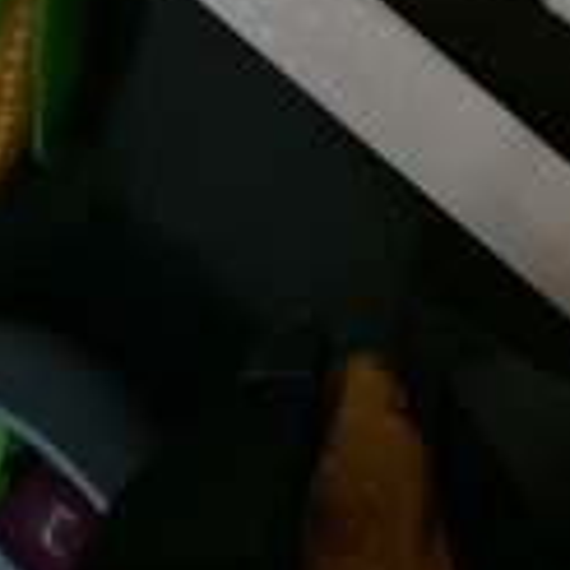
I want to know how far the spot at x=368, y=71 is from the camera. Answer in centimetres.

About 14.6 centimetres.

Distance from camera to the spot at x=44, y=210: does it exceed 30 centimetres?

No.

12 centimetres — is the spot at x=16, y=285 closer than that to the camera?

No.

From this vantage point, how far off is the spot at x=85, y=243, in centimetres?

About 21.0 centimetres.

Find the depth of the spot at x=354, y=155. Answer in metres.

About 0.180 metres.

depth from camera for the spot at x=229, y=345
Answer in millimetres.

About 208 millimetres.

